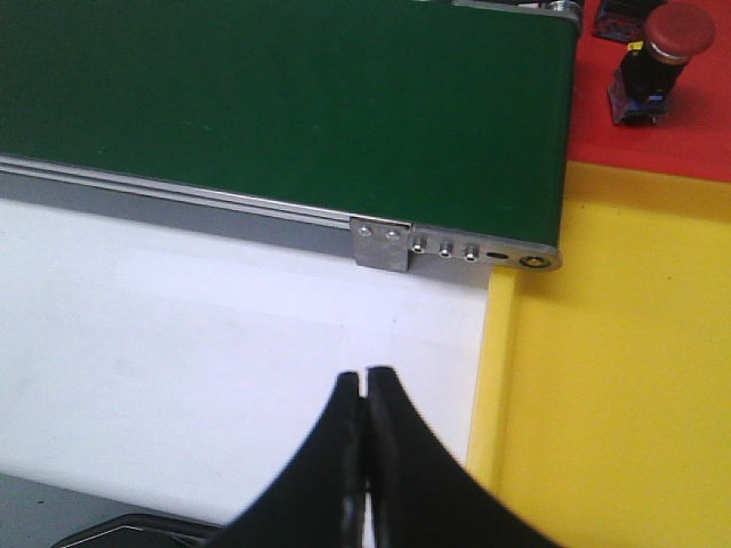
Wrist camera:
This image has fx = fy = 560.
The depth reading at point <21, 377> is 0.350 m.
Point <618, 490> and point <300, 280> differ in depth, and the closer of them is point <618, 490>.
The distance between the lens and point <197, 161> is 0.314 m.
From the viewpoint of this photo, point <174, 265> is 0.372 m away.
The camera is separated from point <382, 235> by 0.306 m.
